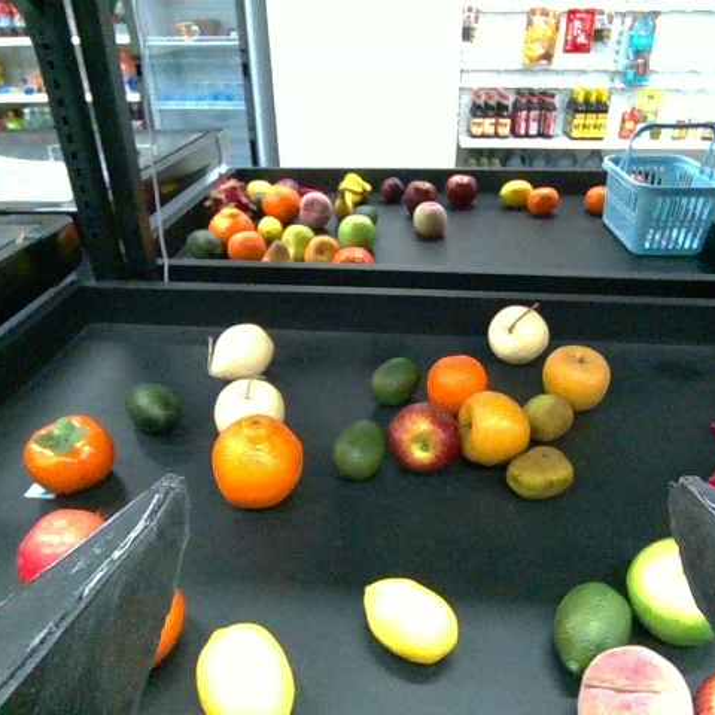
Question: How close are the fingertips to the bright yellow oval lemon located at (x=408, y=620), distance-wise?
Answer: I estimate 43.6 cm.

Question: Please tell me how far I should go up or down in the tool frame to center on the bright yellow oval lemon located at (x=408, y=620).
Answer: Shift 36.1 cm down.

